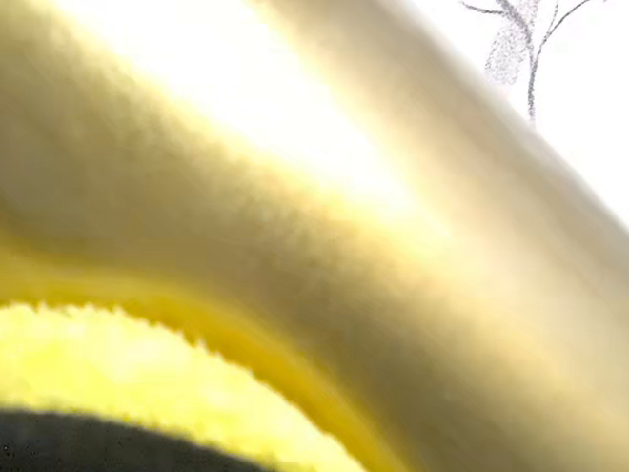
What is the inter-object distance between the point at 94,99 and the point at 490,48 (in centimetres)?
57.1

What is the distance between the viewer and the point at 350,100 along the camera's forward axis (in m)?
0.080

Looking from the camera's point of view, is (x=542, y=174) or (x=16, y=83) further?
(x=542, y=174)

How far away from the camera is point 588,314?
0.090 m

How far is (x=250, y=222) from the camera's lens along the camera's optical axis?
0.074 meters

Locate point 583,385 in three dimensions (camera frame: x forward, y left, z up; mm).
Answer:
(88, -31, -18)

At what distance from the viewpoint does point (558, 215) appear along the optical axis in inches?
3.68

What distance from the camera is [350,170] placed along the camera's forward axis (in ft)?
0.255

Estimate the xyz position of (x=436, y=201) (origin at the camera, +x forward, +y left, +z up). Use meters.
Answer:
(0.082, -0.013, 0.003)

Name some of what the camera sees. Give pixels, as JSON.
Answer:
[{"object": "yellow-and-black cloth", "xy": [121, 395]}]

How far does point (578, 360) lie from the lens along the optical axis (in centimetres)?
8.8

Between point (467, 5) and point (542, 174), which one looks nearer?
point (542, 174)

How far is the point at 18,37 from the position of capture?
6.6 cm

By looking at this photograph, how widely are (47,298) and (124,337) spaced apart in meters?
0.013

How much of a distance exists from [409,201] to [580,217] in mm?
29

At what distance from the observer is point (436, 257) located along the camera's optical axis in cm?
8.1

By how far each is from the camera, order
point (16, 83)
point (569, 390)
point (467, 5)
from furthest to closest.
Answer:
point (467, 5) → point (569, 390) → point (16, 83)
